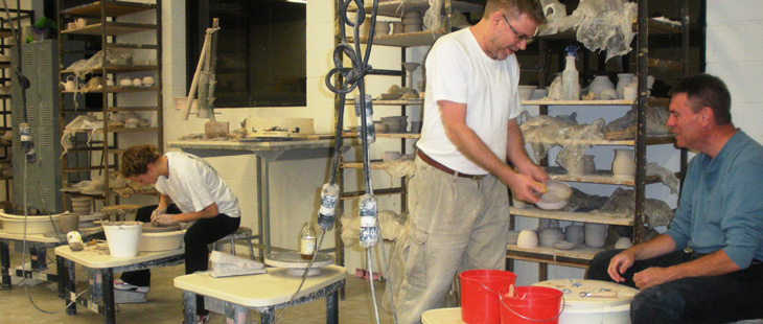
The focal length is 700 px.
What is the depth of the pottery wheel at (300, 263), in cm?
281.1
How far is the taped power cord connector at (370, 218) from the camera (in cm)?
153.3
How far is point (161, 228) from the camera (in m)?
3.74
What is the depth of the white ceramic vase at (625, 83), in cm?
334.0
